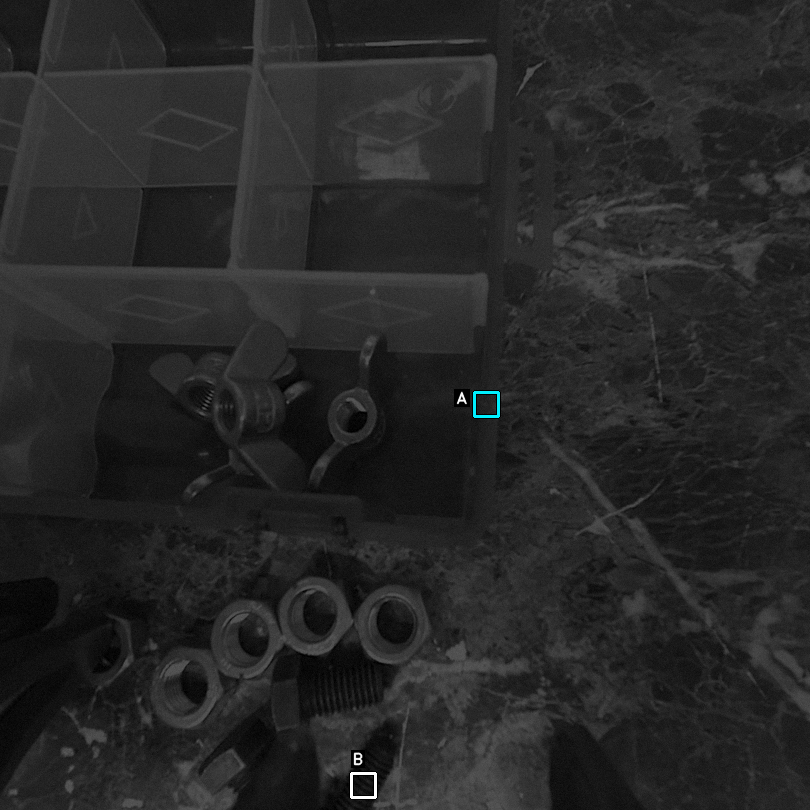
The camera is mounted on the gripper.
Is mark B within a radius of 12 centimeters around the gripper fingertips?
Yes
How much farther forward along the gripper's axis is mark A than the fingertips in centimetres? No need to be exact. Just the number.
8
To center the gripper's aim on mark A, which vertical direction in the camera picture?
up
